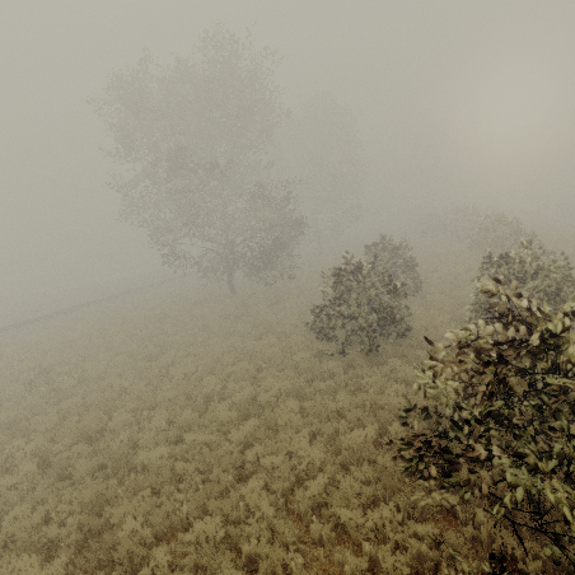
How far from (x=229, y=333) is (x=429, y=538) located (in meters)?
15.6

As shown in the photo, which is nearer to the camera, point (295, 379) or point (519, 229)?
point (295, 379)

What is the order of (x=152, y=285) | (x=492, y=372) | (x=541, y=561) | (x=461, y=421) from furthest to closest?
1. (x=152, y=285)
2. (x=461, y=421)
3. (x=541, y=561)
4. (x=492, y=372)

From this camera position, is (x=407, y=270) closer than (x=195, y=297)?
Yes

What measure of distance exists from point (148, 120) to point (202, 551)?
23.3 meters

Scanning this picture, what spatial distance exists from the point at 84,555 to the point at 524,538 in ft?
24.6

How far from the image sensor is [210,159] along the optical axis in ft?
92.7

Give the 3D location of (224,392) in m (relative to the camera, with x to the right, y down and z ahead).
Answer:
(-2.07, 3.41, 13.56)

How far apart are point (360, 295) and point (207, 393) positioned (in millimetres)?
5839

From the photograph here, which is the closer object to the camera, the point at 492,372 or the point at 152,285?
the point at 492,372

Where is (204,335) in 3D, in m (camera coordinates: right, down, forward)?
(-4.26, 2.39, 20.98)

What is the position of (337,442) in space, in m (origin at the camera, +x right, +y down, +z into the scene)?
(1.13, 3.44, 9.31)

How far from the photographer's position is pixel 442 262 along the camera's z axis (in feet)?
94.9

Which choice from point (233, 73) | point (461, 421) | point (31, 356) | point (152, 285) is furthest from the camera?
point (152, 285)

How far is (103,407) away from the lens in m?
13.7

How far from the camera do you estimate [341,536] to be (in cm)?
714

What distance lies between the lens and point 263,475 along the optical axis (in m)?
8.59

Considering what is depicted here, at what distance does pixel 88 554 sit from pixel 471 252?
28.5 metres

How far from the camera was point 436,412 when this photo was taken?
22.5ft

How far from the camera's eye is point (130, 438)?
1136 centimetres

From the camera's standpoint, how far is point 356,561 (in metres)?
6.18

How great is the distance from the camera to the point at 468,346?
19.0 ft
